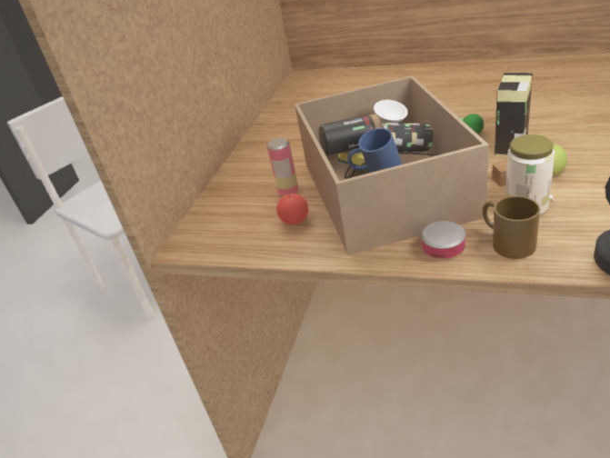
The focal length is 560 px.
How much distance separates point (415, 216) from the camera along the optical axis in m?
1.103

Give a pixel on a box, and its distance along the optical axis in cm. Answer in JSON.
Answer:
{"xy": [512, 109], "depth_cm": 124.8}

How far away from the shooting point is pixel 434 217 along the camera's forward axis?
1.114 meters

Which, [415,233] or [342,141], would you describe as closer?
[415,233]

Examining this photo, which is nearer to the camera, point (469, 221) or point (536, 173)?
point (536, 173)

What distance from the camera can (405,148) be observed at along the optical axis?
1.274 meters

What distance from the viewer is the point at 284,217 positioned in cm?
120.9

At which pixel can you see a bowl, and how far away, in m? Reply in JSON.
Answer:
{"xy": [390, 111], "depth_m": 1.328}

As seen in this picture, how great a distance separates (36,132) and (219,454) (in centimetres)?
139.4

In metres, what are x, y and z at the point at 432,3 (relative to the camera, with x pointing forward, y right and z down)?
(1.754, 0.401, -0.710)

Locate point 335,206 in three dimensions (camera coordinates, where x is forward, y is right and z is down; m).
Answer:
(1.108, 0.062, -0.044)

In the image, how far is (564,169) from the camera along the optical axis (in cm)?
123.6

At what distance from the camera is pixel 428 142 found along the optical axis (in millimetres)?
1280

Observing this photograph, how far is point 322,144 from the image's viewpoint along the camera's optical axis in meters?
1.265

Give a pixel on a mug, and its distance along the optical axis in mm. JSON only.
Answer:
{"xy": [514, 232], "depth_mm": 994}

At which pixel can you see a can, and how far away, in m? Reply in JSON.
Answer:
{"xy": [411, 136], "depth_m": 1.263}

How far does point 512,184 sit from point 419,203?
0.192 meters

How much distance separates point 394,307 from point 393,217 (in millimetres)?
1159

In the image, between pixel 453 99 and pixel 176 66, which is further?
pixel 453 99

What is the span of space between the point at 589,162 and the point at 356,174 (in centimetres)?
53.1

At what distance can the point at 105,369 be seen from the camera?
219.2cm
